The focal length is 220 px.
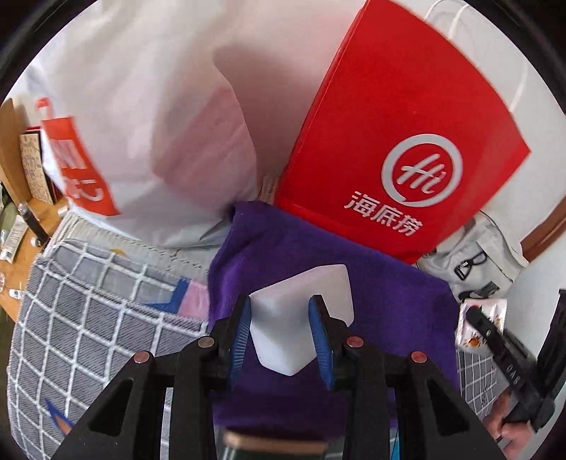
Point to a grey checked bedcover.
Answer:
[88, 318]

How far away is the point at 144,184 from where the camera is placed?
0.345 ft

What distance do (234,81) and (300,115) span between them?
0.094 m

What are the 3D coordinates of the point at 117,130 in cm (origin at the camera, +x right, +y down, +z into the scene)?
(-7.9, -5.6, 7.2)

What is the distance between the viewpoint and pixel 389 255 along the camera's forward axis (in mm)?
265

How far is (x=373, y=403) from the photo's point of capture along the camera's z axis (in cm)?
4.5

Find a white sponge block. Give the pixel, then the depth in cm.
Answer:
[305, 283], 13.3 cm

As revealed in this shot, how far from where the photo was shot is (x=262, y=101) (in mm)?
227

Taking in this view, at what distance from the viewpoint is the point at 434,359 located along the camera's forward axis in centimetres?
23.3

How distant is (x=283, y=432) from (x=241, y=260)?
0.501 ft

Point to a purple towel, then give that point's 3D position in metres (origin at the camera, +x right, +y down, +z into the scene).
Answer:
(389, 283), at (0.150, 0.051, 0.268)

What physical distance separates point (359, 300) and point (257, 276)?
0.429 ft

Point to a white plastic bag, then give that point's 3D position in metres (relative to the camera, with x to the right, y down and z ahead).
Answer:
(141, 105), at (-0.062, -0.063, 0.068)

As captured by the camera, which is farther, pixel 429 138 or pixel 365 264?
pixel 365 264

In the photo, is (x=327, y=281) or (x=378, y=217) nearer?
(x=327, y=281)

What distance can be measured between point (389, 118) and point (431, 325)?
0.299 m

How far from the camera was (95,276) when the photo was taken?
0.166 m

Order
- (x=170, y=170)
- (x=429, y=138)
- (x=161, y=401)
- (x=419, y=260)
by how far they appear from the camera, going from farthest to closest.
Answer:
(x=419, y=260), (x=429, y=138), (x=170, y=170), (x=161, y=401)

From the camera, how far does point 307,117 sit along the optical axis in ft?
0.503

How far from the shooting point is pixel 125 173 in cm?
9.6

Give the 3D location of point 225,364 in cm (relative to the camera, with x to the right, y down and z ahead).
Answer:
(-1.9, 4.2, 6.8)
